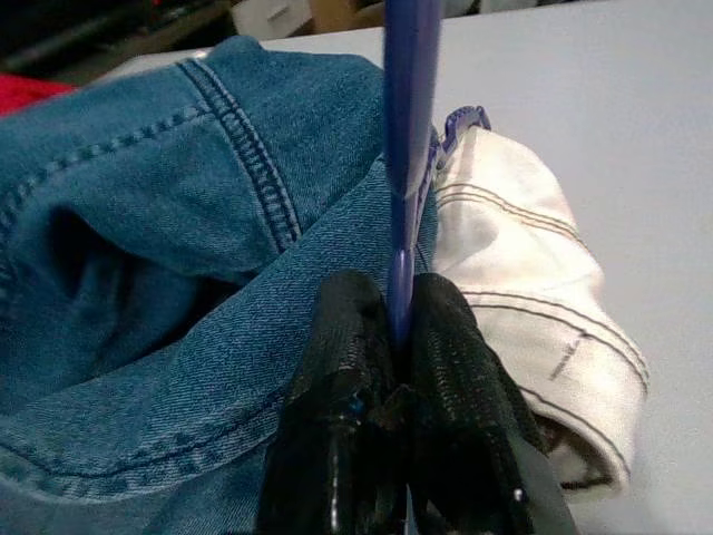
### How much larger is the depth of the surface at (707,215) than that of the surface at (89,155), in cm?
Approximately 7 cm

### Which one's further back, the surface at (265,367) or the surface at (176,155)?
The surface at (176,155)

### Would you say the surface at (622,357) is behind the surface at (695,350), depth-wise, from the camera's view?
No

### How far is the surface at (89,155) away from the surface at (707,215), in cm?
Approximately 27 cm

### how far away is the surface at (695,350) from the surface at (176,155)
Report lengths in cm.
Approximately 20 cm

